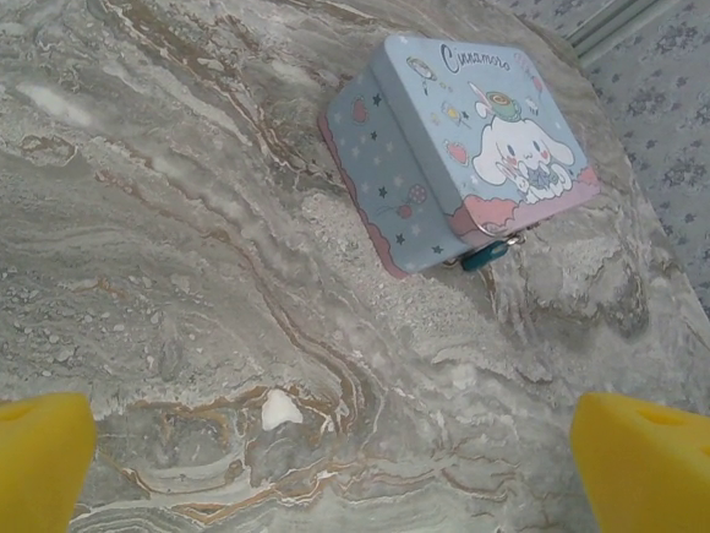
Suppose you stand behind the camera facing the same way. Which shoulder, left or right, is the tiny teal padlock @ (486, 255) closer to?
Answer: right
Would cropping away the left half of this picture keep the tiny teal padlock @ (486, 255) in view?
Answer: yes
